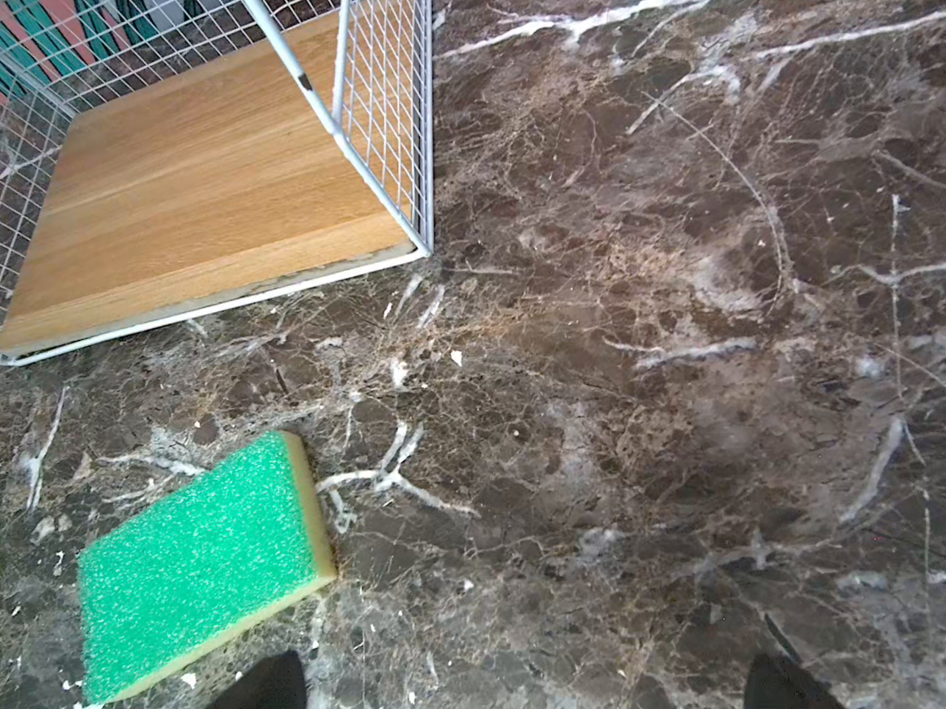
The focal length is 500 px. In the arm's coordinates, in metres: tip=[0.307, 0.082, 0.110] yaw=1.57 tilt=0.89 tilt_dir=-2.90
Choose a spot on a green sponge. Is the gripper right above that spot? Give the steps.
Green sponge: at (225, 554)
Spot straight below the gripper: (593, 652)
Gap right in the picture ~ -0.157 m
Gap up in the picture ~ 0.037 m
Picture right, in the arm's axes = (cos(yaw), sin(yaw)) = (cos(1.57), sin(1.57)) = (0.001, 1.000)
Picture up, in the arm's axes = (-sin(yaw), cos(yaw)) = (-1.000, 0.001)
Move = gap right * picture right + gap up * picture up = -0.157 * (0.001, 1.000) + 0.037 * (-1.000, 0.001) = (-0.037, -0.157) m
Target = tip + move = (0.307, 0.082) + (-0.037, -0.157) = (0.270, -0.075) m
Distance to move = sqrt((-0.037)**2 + (-0.157)**2) = 0.161 m
Lined up (within 0.02 m)? 0.161 >= 0.02, so no
